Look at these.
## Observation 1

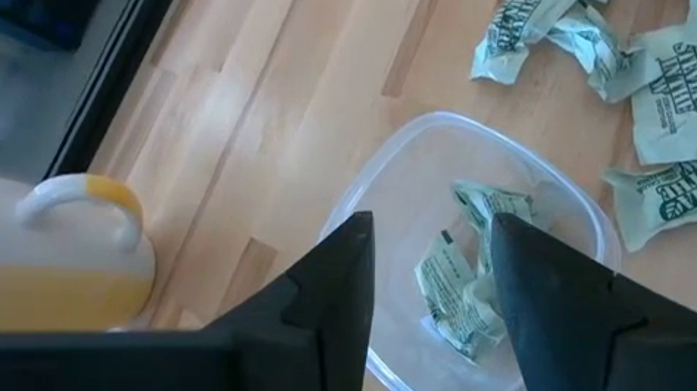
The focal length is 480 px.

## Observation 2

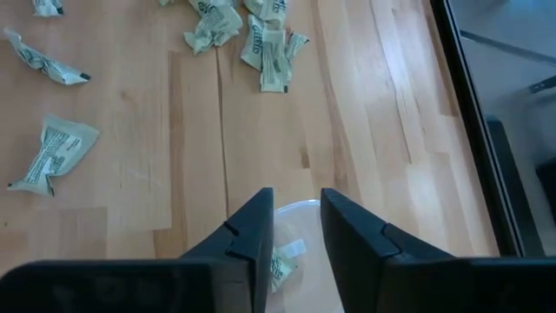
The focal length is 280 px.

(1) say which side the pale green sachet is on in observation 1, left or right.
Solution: right
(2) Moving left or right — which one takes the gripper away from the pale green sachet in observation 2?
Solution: right
